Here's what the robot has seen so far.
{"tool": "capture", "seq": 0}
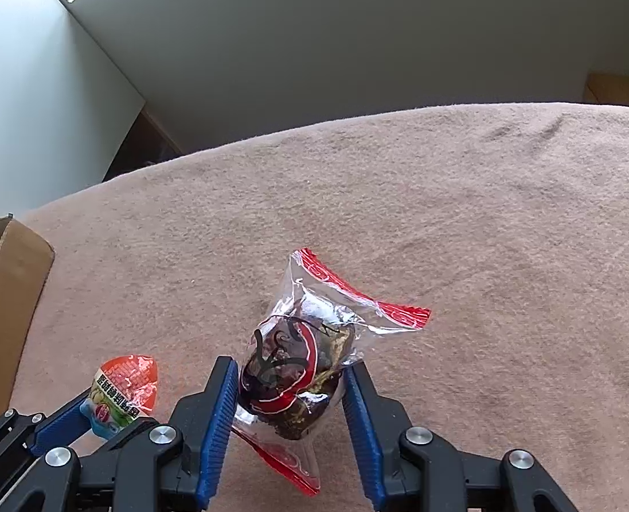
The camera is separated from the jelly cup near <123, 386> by 0.139 m.
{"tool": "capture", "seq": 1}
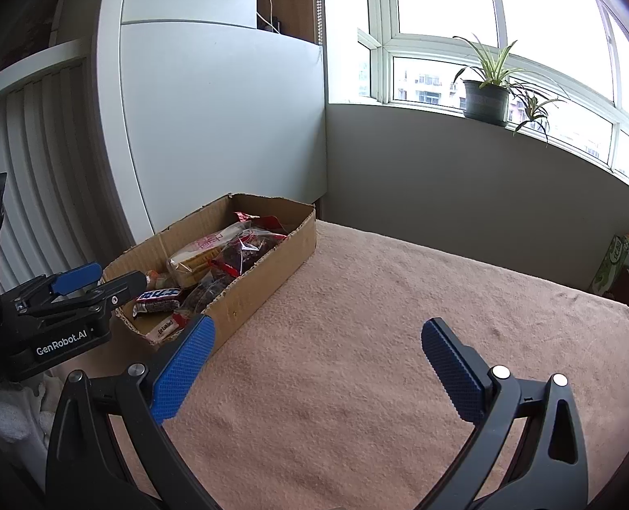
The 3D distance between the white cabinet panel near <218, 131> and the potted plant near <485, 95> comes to 0.689 m.
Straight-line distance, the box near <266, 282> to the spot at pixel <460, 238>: 0.704 m.
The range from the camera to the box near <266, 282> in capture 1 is 0.258 m.
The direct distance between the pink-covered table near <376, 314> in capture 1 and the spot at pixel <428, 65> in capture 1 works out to 1.480 m.
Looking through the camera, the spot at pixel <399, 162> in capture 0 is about 0.196 m away.
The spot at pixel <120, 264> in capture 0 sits 0.236 m from the camera.
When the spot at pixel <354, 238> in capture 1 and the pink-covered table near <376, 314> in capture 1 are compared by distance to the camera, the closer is the pink-covered table near <376, 314> in capture 1.
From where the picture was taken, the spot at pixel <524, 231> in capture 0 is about 0.151 m away.
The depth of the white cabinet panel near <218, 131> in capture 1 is 0.404 m.
